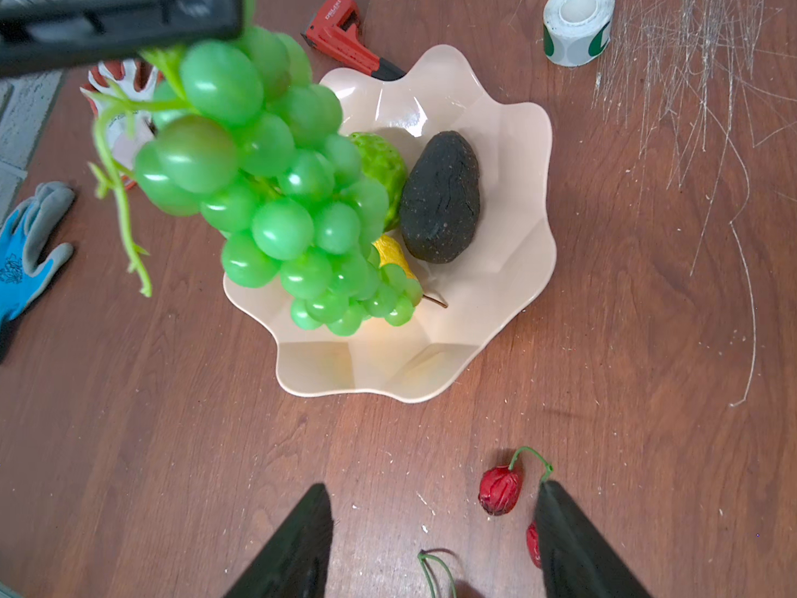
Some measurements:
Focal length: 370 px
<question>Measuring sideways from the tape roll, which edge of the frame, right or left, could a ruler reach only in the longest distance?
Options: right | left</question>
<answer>left</answer>
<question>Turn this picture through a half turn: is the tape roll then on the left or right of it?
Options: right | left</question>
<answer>left</answer>
